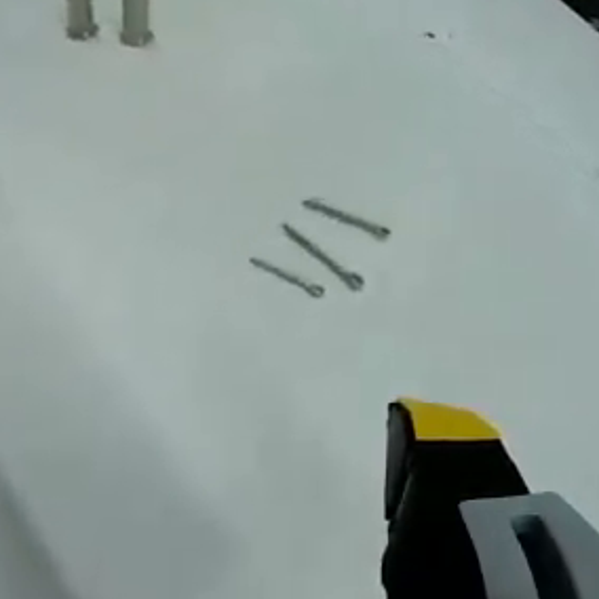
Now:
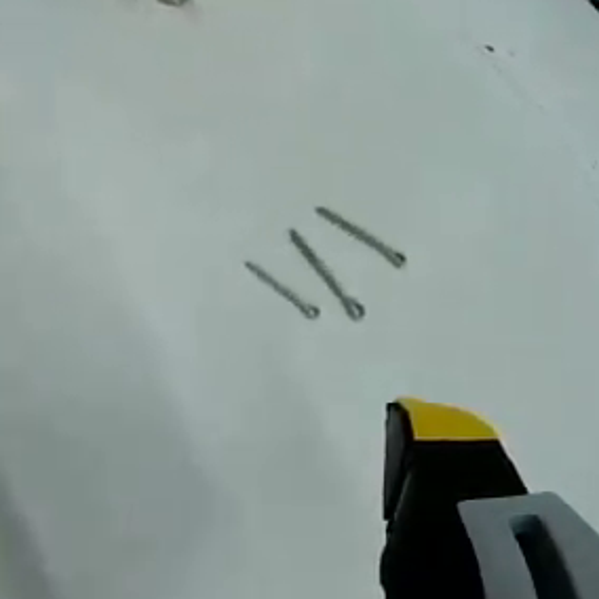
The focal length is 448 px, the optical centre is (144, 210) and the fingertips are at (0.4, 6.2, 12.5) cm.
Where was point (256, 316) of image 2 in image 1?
[266, 303]
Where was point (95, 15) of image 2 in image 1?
[68, 65]
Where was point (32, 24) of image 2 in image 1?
[14, 80]
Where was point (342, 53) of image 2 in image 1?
[298, 65]
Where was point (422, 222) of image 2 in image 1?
[398, 196]
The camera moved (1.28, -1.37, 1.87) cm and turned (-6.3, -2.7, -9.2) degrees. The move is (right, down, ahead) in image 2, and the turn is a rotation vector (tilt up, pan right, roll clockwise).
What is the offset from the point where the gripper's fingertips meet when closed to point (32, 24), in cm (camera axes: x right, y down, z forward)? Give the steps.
Match in image 1: (14, 80)
Lens distortion: significant, but it mostly cancels in the depth
Without the rotation = (14, 80) rotated by (6.3, 2.7, 9.2) degrees = (59, 8)
Parallax in x = 59 - 32 = 27 px
Pixels from centre = 59 - 144 = -85 px
Depth = (focal length · move right - pixels from centre · move ahead) / parallax = (448 · 1.28 - (-85) · 1.87) / 27 = (573.44 - (-158.95)) / 27 = 732.39 / 27 = 27.1 cm
Right of the camera ≈ -7.4 cm
Down from the camera ≈ -12.3 cm
Offset = (right, down, depth) - fingertips = (-7.4, -12.3, 27.1) - (0.4, 6.2, 12.5) = (-7.8, -18.5, 14.6) cm
Between the fingers? no
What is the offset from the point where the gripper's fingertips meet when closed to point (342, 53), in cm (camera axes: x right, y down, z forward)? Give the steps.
Match in image 1: (298, 65)
Lens distortion: too large to triangulate
Depth ≈ 26.8 cm
Right of the camera ≈ 13.3 cm
Down from the camera ≈ -10.6 cm
Offset = (right, down, depth) - fingertips = (13.3, -10.6, 26.8) - (0.4, 6.2, 12.5) = (12.9, -16.8, 14.3) cm
Between the fingers? no
